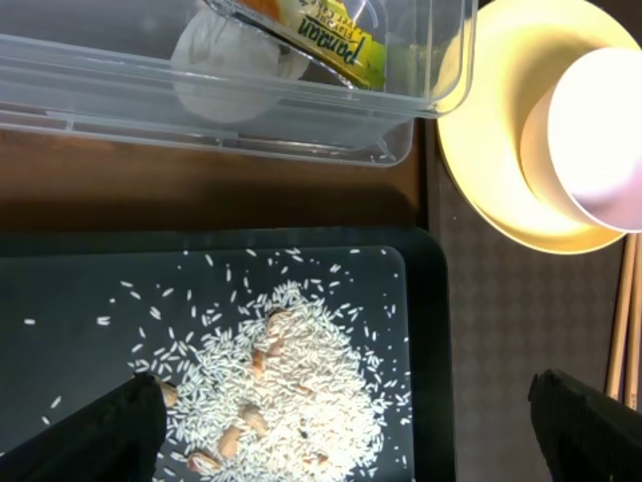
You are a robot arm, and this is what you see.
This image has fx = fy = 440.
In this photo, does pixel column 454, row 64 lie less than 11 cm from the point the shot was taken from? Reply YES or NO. NO
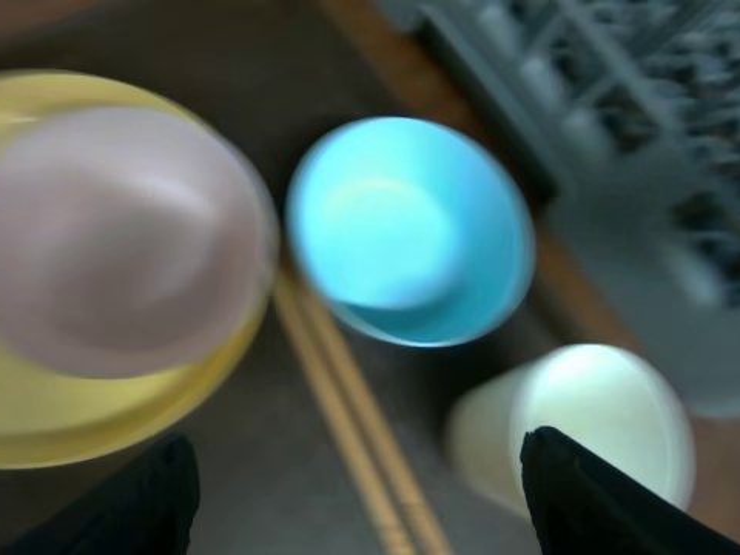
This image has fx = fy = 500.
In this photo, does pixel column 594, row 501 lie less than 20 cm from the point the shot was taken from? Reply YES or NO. YES
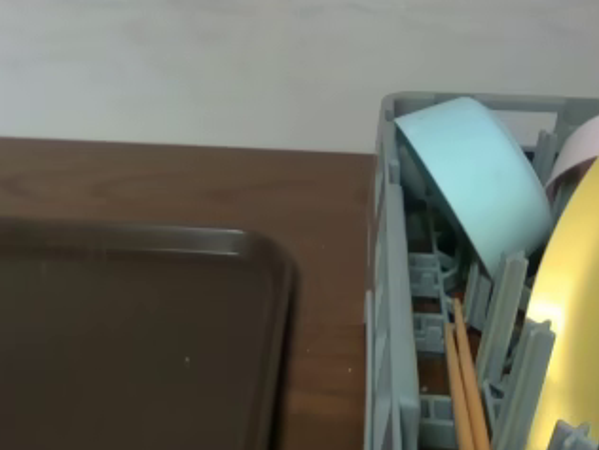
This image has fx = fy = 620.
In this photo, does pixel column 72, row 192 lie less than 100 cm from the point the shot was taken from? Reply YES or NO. YES
